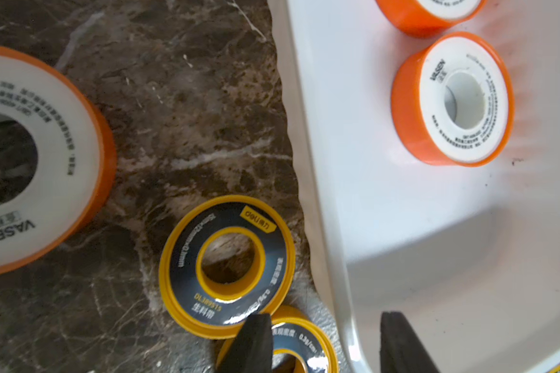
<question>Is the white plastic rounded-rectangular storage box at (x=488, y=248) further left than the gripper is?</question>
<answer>no</answer>
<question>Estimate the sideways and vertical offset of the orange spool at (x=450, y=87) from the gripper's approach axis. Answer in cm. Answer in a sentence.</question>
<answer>The in-plane displacement from the gripper axis to the orange spool at (x=450, y=87) amounts to 7.3 centimeters right and 3.2 centimeters up.</answer>
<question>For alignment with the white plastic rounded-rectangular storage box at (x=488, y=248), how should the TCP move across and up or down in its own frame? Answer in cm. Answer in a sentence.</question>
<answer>The sideways and vertical offset from the gripper's axis to the white plastic rounded-rectangular storage box at (x=488, y=248) is 10.7 centimeters right and 6.3 centimeters down.</answer>
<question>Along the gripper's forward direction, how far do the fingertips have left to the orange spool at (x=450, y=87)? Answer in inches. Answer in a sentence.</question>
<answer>The approach-axis offset between the TCP and the orange spool at (x=450, y=87) is 4.7 inches.</answer>
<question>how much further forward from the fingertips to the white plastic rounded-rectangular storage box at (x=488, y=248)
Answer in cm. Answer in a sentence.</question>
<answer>The fingertips would draw even with the white plastic rounded-rectangular storage box at (x=488, y=248) after a forward move of 9.7 centimeters.</answer>
